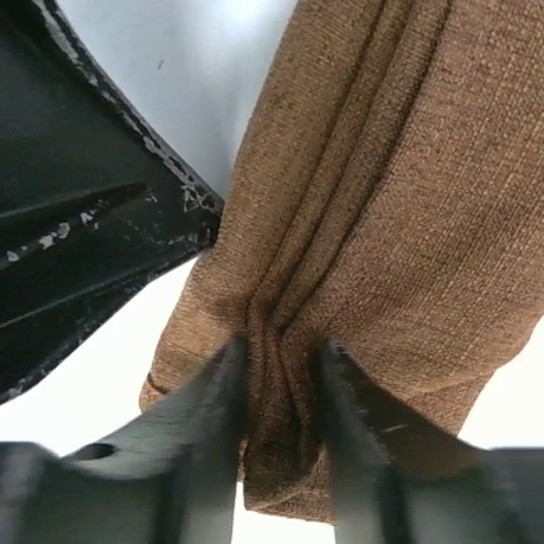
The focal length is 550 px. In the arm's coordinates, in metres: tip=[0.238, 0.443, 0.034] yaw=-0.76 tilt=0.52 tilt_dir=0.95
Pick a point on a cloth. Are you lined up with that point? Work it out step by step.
Cloth: pixel (466, 106)
Where the gripper would land: (281, 342)
Gap right in the image ≈ 0.043 m
Gap up in the image ≈ 0.062 m
Image right, in the arm's axes = (cos(yaw), sin(yaw)) = (cos(-0.76), sin(-0.76)) = (0.725, -0.689)
Image up, in the arm's axes = (-sin(yaw), cos(yaw)) = (0.689, 0.725)
Move = gap right × image right + gap up × image up = 0.043 × (0.725, -0.689) + 0.062 × (0.689, 0.725) = (0.074, 0.015) m
New position = tip + move = (0.238, 0.443) + (0.074, 0.015) = (0.312, 0.458) m
Distance to move = √(0.074² + 0.015²) = 0.076 m
Lined up (within 0.02 m)? 0.076 ≥ 0.02, so no
